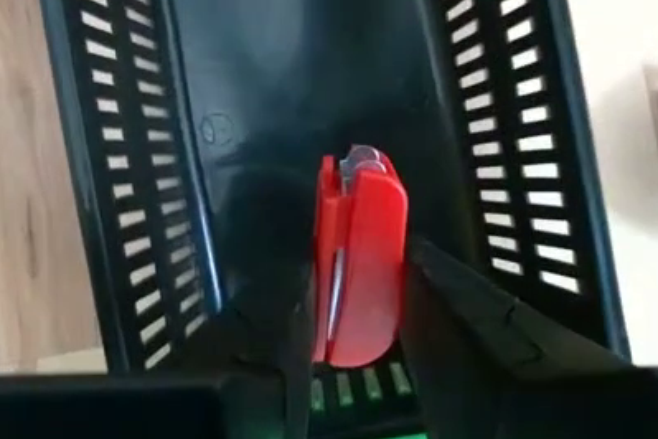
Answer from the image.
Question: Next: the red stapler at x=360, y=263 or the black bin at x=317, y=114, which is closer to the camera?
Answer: The red stapler.

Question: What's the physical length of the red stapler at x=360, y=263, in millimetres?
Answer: ~41 millimetres.

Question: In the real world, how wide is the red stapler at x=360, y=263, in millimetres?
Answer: ~15 millimetres.

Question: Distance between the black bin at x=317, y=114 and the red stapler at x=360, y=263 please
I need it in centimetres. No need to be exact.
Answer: ~8 centimetres.

